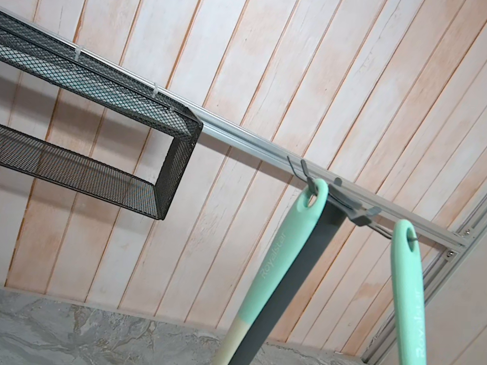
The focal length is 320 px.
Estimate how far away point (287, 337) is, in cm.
78.4
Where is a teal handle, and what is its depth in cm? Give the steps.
Position in the image: (296, 227)
Edges: (243, 320), (323, 180)
Size in pixels = √((323 - 243)² + (320 - 180)²) = 161 px
Real size ≈ 10.7 cm
Depth = focal length · real size / size in pixels = 320 · 10.7 / 161 = 21.3 cm
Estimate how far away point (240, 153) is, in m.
0.573
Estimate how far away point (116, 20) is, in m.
0.446
